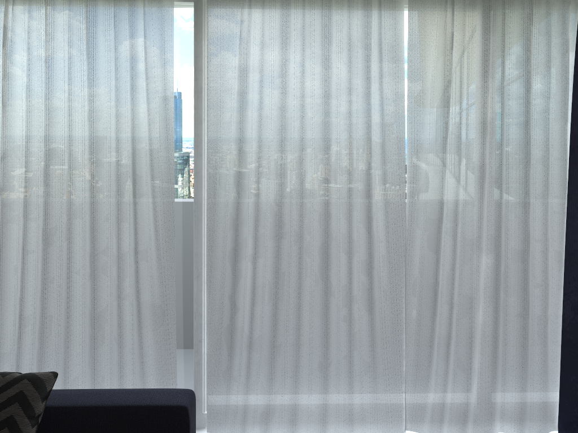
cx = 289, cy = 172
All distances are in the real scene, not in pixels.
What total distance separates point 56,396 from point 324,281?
4.61 feet

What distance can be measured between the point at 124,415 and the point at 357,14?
2.31 m

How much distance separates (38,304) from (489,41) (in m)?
2.91

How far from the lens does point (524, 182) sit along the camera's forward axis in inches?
109

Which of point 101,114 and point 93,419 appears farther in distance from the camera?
point 101,114

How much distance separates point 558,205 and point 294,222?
1499 mm

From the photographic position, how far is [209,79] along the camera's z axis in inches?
108

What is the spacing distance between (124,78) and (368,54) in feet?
4.47

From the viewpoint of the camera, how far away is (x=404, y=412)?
2819 millimetres

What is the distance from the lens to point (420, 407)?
281 centimetres

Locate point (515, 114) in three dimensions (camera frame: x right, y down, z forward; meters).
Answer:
(1.28, -0.33, 2.81)

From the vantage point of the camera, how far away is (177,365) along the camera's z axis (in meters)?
2.93

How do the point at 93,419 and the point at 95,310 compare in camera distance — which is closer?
the point at 93,419

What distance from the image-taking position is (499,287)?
2804 millimetres

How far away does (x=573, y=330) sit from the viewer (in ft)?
9.27

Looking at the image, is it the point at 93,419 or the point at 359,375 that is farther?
the point at 359,375

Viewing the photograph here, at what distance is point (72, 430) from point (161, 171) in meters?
1.32

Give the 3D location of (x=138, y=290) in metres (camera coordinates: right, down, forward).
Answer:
(-0.84, 0.66, 2.77)

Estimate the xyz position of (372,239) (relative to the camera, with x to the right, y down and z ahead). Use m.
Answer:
(0.46, 0.37, 2.75)

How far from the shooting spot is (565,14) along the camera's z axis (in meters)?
2.76

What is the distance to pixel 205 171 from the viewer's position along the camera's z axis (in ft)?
9.47
